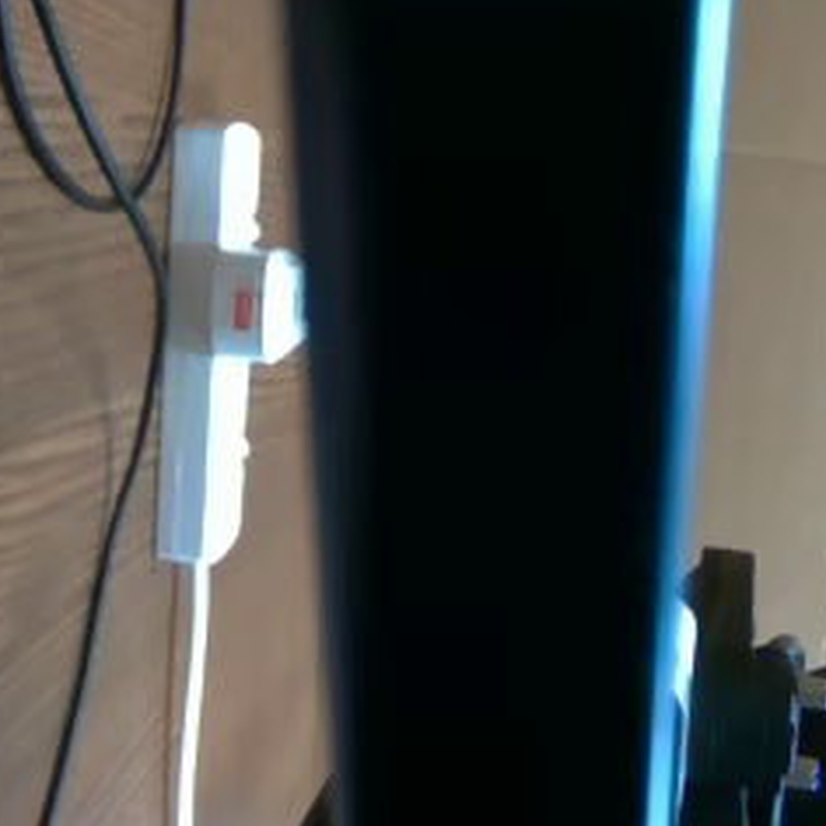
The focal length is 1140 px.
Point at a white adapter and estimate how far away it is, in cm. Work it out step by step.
Position in the image: (232, 285)
Edges: (223, 556), (243, 122)
Apparent size = sqrt((243 - 223)**2 + (556 - 122)**2) = 434 px
True size ~ 20.7 cm
Depth = focal length * true size / apparent size = 1140 * 20.7 / 434 = 54.4 cm
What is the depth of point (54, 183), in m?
0.396
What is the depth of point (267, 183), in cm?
64.3
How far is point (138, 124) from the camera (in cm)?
46.4
